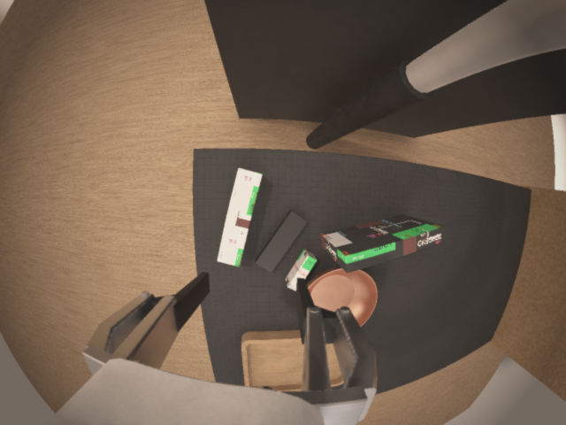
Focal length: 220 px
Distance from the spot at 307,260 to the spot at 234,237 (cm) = 11.0
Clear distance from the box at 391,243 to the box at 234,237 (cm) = 11.1
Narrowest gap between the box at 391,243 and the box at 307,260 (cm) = 1.9
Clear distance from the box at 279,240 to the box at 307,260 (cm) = 2.4
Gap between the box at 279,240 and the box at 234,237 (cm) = 2.1
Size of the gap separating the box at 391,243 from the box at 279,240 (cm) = 3.1
